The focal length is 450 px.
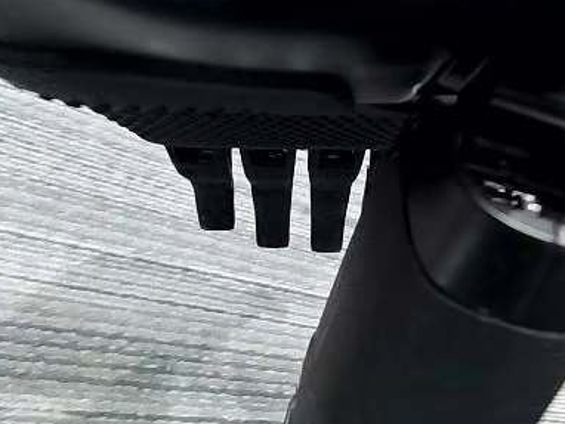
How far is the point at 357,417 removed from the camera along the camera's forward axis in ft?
0.214

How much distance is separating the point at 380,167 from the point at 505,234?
2.2 centimetres

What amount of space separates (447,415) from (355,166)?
7.8 cm

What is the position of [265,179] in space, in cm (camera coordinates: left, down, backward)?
(0.5, -1.0, -13.7)

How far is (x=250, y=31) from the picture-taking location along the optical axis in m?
0.051

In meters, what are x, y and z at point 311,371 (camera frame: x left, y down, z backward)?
(-0.005, 0.027, -0.074)

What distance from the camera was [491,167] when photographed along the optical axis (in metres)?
0.054

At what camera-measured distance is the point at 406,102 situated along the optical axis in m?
0.061

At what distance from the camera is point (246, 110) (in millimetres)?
68

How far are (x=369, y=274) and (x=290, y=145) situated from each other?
0.103 ft

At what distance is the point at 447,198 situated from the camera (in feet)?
0.170

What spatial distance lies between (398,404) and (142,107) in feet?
0.188

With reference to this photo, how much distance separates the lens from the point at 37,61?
5.9cm

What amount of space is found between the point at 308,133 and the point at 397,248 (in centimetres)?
2.8

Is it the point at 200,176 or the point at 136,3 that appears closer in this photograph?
the point at 136,3

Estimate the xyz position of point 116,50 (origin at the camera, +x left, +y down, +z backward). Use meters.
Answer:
(0.020, -0.019, -0.055)

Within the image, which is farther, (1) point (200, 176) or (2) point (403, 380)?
(1) point (200, 176)

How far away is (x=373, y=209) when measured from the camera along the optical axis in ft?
0.206

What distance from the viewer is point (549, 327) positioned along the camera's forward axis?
0.050m
